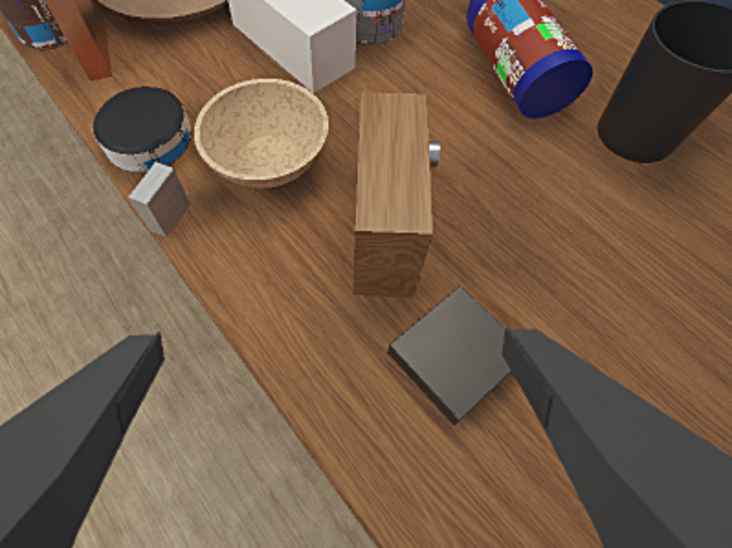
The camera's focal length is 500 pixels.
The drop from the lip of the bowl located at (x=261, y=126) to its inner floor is 1.8 inches.
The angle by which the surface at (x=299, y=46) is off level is 90 deg.
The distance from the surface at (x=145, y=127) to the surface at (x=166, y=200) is 3.5 inches.
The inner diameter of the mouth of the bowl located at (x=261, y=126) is 4.3 inches.
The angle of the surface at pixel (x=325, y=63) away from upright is 0 deg.
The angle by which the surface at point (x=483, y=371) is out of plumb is 90 deg.
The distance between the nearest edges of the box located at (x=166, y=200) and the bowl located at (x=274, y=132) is 1.0 inches.
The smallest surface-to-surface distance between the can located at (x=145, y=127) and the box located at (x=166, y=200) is 1.4 inches.
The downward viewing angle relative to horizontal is 63 deg.
